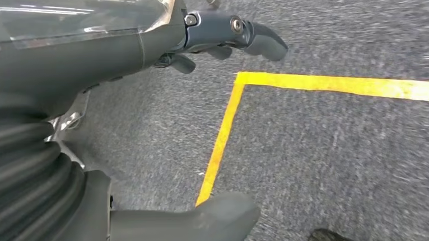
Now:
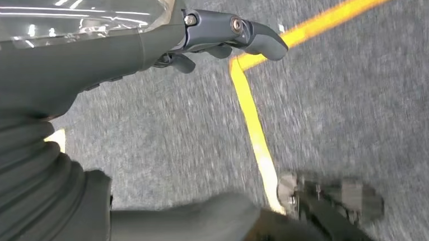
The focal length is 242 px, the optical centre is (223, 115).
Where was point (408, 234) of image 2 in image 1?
out of view
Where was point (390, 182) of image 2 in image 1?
out of view
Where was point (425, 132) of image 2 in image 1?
out of view
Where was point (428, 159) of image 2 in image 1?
out of view
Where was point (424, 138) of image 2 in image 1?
out of view
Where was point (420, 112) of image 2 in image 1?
out of view
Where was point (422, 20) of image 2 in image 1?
out of view
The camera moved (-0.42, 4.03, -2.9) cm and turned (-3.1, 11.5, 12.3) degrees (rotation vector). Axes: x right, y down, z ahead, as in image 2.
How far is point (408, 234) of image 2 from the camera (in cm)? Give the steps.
Same point in image 1: out of view, so can't triangulate
Depth ≈ 41.0 cm
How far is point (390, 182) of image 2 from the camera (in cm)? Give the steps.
Same point in image 1: out of view, so can't triangulate
Depth ≈ 43.0 cm
